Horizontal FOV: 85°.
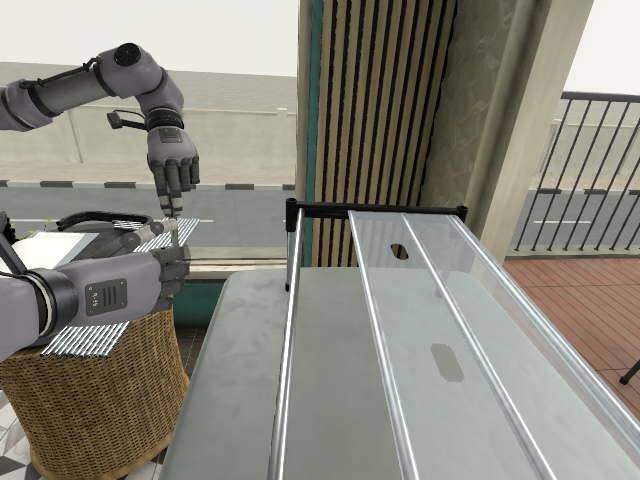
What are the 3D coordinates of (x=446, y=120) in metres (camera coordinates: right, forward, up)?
(0.423, 1.162, 0.400)

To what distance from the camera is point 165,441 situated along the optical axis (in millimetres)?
1091

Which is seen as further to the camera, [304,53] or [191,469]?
[304,53]

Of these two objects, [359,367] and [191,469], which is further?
[359,367]

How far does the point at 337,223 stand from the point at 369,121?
1.320 ft

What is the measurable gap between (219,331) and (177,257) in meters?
0.135

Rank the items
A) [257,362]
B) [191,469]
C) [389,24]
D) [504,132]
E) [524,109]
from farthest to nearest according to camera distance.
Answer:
1. [389,24]
2. [504,132]
3. [524,109]
4. [257,362]
5. [191,469]

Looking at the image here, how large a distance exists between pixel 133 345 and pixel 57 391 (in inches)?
7.24

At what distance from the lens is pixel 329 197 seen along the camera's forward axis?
4.370 feet

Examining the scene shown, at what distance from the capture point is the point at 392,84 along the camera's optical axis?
1.175 metres

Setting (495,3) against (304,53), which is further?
(304,53)

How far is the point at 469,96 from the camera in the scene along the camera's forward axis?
100.9 centimetres

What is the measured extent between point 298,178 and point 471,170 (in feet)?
2.005

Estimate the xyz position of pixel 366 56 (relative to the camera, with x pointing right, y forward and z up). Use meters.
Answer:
(0.150, 1.118, 0.590)

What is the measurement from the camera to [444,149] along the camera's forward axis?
1.167 meters

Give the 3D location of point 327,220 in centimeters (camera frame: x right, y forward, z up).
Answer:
(3.0, 137.7, 7.7)

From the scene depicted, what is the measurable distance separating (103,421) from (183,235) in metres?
0.548

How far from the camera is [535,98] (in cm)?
86.7

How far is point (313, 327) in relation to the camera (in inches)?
20.84

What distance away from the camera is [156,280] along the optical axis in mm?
406

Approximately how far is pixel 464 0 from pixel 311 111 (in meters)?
0.564

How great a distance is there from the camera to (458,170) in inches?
42.91

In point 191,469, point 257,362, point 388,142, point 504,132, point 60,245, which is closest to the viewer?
point 191,469
